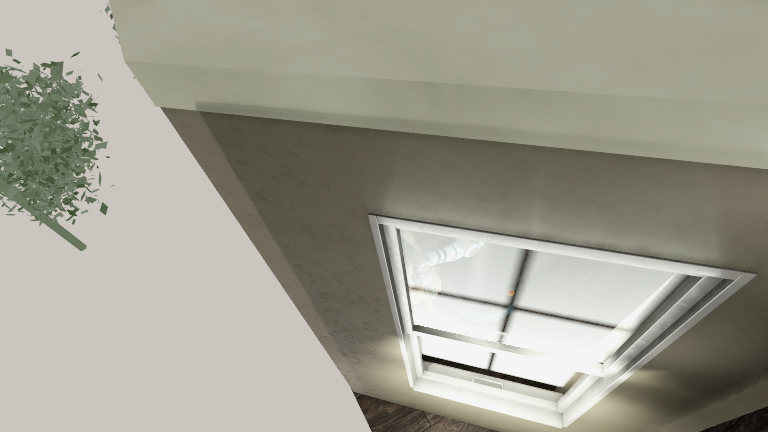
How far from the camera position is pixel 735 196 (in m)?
0.611

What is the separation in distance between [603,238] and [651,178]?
17.2 centimetres

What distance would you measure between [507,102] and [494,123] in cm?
4.2

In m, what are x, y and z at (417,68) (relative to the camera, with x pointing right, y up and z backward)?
(0.050, 0.221, -0.609)

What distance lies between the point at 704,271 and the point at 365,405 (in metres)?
2.156

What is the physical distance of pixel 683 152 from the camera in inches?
22.13

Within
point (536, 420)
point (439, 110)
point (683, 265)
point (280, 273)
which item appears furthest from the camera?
point (536, 420)

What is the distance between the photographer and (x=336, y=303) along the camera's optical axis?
4.638ft

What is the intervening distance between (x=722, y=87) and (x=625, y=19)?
0.618 feet

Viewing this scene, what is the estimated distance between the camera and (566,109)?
1.836 ft

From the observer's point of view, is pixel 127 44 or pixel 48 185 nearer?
pixel 127 44

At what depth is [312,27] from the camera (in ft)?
2.365

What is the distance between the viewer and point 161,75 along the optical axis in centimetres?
73.1

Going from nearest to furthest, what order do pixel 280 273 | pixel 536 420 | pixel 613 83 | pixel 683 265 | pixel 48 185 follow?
pixel 613 83 < pixel 683 265 < pixel 280 273 < pixel 536 420 < pixel 48 185

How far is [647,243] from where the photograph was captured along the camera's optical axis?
29.35 inches

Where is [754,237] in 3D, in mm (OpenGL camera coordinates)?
(605, -35, -665)

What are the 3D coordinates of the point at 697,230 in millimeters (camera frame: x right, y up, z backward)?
(529, -24, -687)

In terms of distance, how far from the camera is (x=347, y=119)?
690 millimetres

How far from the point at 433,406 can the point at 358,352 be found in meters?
0.750

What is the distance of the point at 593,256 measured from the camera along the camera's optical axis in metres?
0.811

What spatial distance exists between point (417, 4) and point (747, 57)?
1.608 ft

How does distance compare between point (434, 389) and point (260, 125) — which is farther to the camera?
point (434, 389)

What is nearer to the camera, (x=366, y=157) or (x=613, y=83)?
(x=613, y=83)
